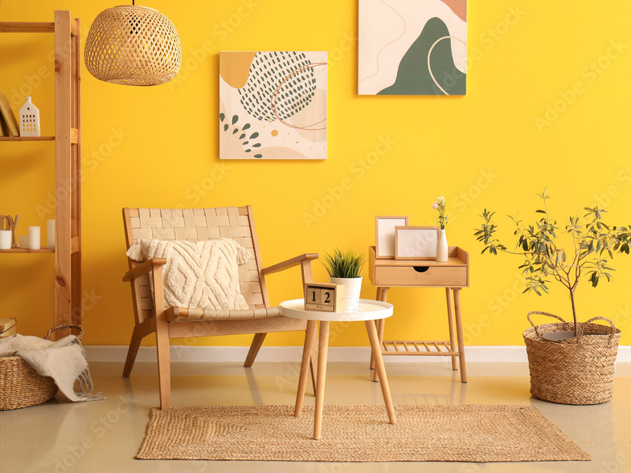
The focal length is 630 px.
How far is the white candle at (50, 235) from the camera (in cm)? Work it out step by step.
Edge pixels: (50, 219), (50, 249)
Actual size: about 14.7 cm
Size in the image = 249 - 219 = 30 px
Depth = focal length * actual size / size in the image = 630 * 14.7 / 30 = 308.7 cm
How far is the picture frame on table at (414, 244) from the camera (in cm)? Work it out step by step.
Edge pixels: (394, 242), (437, 242)
Actual size: about 21.2 cm
Size in the image = 437 - 394 = 43 px
Depth = focal length * actual size / size in the image = 630 * 21.2 / 43 = 310.6 cm
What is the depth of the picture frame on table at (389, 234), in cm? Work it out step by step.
Edge pixels: (391, 215), (391, 258)
Actual size: about 21.5 cm
Size in the image = 258 - 215 = 43 px
Depth = focal length * actual size / size in the image = 630 * 21.5 / 43 = 315.0 cm
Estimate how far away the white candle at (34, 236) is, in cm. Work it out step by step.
Edge pixels: (34, 226), (34, 249)
Actual size: about 11.7 cm
Size in the image = 249 - 226 = 23 px
Depth = focal length * actual size / size in the image = 630 * 11.7 / 23 = 320.5 cm
